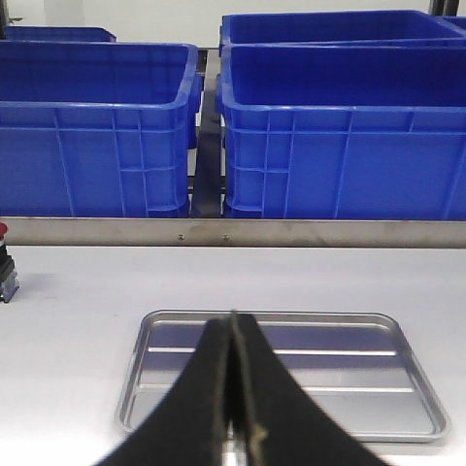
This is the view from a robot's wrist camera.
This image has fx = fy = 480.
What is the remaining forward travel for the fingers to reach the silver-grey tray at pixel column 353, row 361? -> 24.2 centimeters
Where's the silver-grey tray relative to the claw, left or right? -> Right
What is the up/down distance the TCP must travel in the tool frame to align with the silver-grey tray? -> Down 18.2 centimeters
